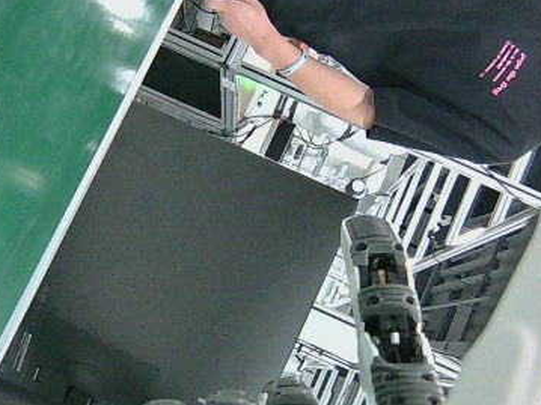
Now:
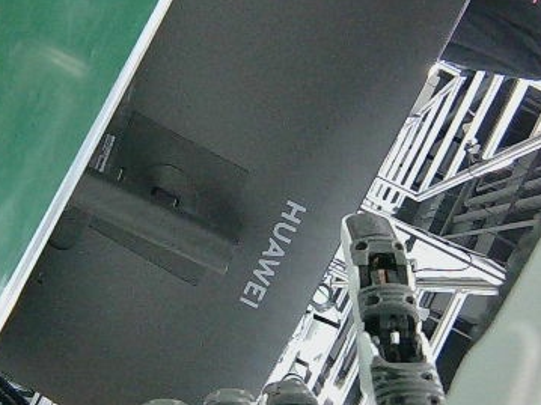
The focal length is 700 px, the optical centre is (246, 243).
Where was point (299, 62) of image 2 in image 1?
[203, 266]
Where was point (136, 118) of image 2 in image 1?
[51, 316]
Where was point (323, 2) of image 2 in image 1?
[222, 210]
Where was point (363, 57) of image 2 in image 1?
[263, 262]
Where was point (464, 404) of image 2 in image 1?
on the gripper
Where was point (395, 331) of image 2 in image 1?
on the gripper
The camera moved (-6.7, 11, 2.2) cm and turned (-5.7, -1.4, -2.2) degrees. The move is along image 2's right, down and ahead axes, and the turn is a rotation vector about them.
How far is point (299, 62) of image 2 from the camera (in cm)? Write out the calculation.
Same point in image 1: (203, 266)
Lens distortion: small
Without the rotation = (203, 266) rotated by (5.7, 1.4, 2.2) degrees = (221, 195)
Disparity in y = 195 - 62 = 133 px
Pixels from centre = 195 - 243 = -48 px
Depth = (focal length * move down - pixels from centre * move ahead) / disparity = (700 * 11 - (-48) * 2.2) / 133 = (7700 - (-105.6)) / 133 = 7805.6 / 133 = 58.7 cm
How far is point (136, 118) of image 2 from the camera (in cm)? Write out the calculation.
Same point in image 1: (51, 316)
Lens distortion: small
Without the rotation = (51, 316) rotated by (5.7, 1.4, 2.2) degrees = (69, 239)
Disparity in y = 239 - 118 = 121 px
Pixels from centre = 239 - 243 = -4 px
Depth = (focal length * move down - pixels from centre * move ahead) / disparity = (700 * 11 - (-4) * 2.2) / 121 = (7700 - (-8.8)) / 121 = 7708.8 / 121 = 63.7 cm
